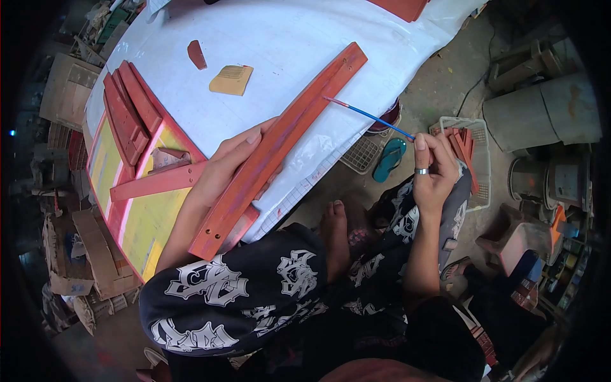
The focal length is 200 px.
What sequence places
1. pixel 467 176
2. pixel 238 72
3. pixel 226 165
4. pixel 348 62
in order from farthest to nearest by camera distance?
pixel 467 176 → pixel 238 72 → pixel 348 62 → pixel 226 165

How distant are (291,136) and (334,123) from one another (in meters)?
0.07

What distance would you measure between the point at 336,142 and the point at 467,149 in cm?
97.5

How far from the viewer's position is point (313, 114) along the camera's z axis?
9.31 inches

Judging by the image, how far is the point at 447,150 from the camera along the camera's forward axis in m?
0.21

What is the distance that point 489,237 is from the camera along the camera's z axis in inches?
33.71

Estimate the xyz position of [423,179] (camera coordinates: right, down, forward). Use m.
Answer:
(0.155, -0.011, 0.233)

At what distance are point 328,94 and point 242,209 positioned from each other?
185 millimetres

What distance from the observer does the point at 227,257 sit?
0.25m

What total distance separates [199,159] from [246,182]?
0.413 feet

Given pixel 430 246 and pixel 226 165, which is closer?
pixel 226 165

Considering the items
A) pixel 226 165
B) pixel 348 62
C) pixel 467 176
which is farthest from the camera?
pixel 467 176

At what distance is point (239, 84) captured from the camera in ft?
0.88

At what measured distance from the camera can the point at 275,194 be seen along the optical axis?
0.28m

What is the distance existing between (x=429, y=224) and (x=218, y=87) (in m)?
0.40

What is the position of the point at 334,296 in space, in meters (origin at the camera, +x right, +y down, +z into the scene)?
(0.054, 0.232, 0.370)

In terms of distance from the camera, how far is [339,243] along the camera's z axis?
18.72 inches

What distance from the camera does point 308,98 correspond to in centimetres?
22.6

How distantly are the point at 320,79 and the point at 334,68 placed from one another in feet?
0.09

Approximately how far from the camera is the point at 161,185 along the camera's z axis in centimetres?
27.1

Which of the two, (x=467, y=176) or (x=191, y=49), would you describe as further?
(x=467, y=176)

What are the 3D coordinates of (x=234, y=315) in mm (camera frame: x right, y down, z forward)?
(-94, 161, 195)

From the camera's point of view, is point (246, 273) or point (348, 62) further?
point (246, 273)
